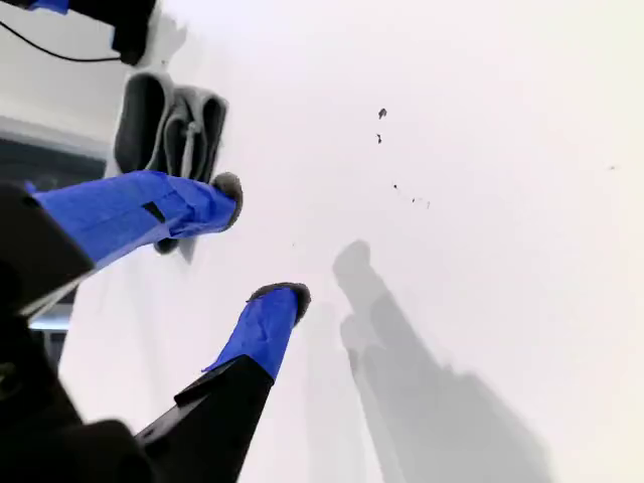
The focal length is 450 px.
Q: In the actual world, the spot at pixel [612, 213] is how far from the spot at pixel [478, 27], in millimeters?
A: approximately 70 mm
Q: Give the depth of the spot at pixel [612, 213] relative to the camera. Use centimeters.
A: approximately 9.9 cm
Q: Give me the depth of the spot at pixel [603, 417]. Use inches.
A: approximately 3.7 in
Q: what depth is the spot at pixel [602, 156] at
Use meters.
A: approximately 0.102 m
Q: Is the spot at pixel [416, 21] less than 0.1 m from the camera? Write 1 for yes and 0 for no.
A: 0
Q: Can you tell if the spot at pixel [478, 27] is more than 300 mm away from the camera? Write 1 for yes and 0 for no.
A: 0
